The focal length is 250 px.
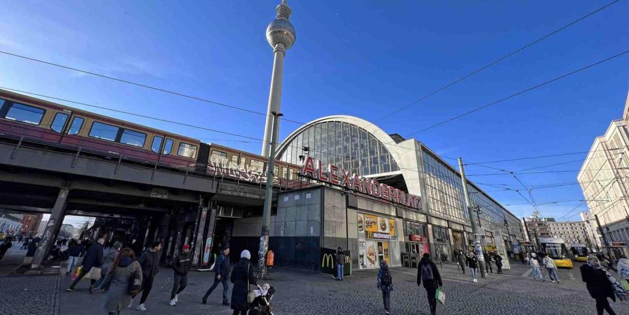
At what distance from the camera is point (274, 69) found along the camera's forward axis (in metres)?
57.7

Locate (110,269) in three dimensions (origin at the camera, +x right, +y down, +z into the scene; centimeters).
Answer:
(-450, 247, 546)

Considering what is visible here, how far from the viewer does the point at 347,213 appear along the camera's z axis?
2044cm

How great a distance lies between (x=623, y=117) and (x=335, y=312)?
75.2 m

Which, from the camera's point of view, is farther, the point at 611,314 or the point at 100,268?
the point at 100,268

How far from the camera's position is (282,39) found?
60.4m

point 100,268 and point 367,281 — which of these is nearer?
point 100,268

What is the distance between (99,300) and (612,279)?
14.9 metres

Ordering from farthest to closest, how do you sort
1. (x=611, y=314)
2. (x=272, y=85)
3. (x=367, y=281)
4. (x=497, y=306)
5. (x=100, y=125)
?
(x=272, y=85)
(x=100, y=125)
(x=367, y=281)
(x=497, y=306)
(x=611, y=314)

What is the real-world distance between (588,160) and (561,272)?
6823 cm

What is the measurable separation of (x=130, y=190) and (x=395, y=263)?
2385cm

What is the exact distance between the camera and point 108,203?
24.7m

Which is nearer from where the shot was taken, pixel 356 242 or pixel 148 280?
pixel 148 280

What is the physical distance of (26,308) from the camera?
6848 mm

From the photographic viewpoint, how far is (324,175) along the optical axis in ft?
69.5

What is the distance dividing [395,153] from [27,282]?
1548 inches

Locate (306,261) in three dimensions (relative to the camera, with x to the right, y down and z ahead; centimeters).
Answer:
(-58, 751, 1784)

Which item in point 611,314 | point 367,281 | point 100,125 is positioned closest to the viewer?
point 611,314

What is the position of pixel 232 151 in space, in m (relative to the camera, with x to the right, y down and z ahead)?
(-7.56, -0.55, 22.72)

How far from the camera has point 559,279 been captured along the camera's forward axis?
54.4 ft

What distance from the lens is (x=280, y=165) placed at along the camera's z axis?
26203mm

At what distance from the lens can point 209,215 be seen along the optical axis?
20797 millimetres

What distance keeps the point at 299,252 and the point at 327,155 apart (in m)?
31.9
